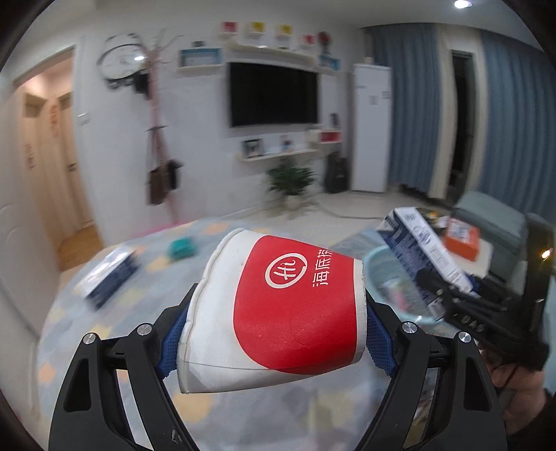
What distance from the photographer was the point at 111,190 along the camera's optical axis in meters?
1.327

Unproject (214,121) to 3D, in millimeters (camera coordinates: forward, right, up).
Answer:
(1626, -560, 930)

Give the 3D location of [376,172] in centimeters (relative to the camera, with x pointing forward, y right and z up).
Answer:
(252.4, 126.5, 73.8)

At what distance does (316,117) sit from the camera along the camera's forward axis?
2.155m

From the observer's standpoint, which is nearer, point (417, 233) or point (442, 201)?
point (417, 233)

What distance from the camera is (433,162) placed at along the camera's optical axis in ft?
6.817

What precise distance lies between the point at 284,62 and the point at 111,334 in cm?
239.8

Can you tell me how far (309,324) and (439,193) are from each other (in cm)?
294.9

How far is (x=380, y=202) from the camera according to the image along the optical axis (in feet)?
8.049

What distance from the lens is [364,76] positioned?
1954 mm

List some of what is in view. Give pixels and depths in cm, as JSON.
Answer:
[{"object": "red-and-white paper cup", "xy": [278, 312], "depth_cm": 8.2}]

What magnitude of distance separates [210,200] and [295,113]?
1.243m

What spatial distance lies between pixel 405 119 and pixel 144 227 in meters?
3.246

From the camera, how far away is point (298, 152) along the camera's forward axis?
2.164 meters

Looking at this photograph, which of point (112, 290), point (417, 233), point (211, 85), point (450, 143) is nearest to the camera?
point (417, 233)

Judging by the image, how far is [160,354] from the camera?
0.197ft

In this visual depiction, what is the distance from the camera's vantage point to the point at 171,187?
141.6cm

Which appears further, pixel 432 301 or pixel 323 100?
pixel 323 100
